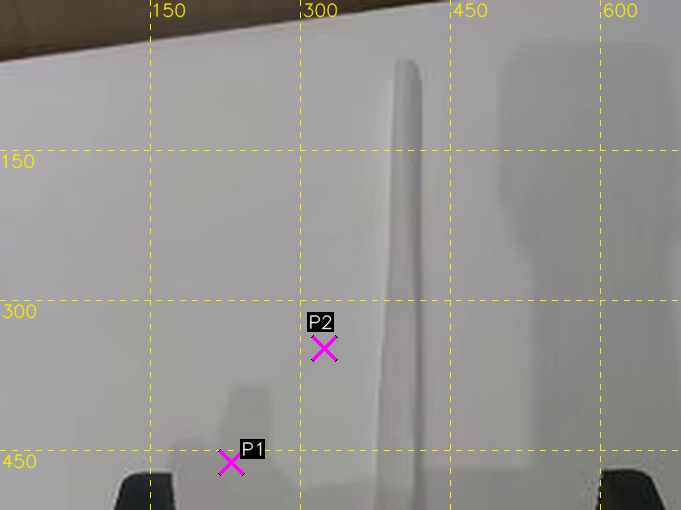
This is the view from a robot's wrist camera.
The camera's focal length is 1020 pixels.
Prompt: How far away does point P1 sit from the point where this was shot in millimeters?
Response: Approximately 221mm.

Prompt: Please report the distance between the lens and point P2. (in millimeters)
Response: Its depth is about 242mm.

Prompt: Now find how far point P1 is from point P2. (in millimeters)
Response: Best guess: 37mm.

